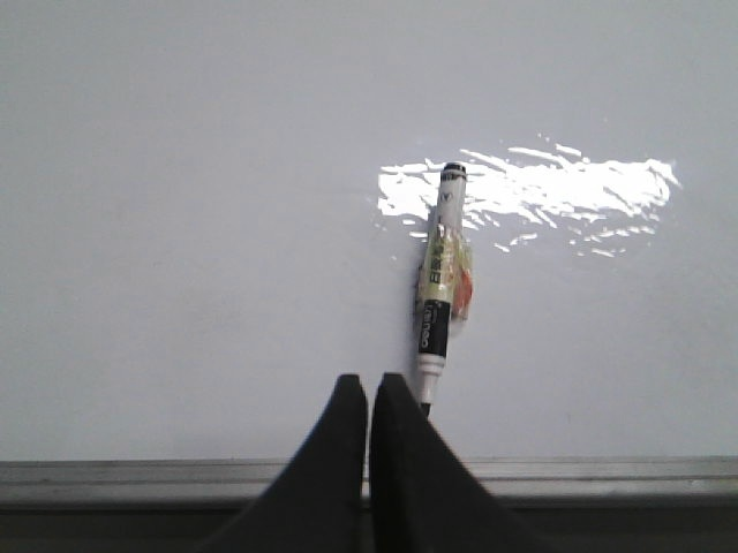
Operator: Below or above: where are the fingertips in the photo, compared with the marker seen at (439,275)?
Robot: In the photo, the fingertips are below the marker seen at (439,275).
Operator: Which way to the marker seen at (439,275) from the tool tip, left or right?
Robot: Right for the marker seen at (439,275).
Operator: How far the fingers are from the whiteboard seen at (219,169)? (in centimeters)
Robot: approx 26.0 cm
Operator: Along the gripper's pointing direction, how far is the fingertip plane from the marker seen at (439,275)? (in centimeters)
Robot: About 18.1 cm along the axis.
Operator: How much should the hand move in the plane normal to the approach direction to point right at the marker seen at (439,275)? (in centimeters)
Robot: You'd move 4.0 cm right and 4.5 cm down.
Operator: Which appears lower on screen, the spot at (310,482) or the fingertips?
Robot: In the picture, the spot at (310,482) appears lower than the fingertips.
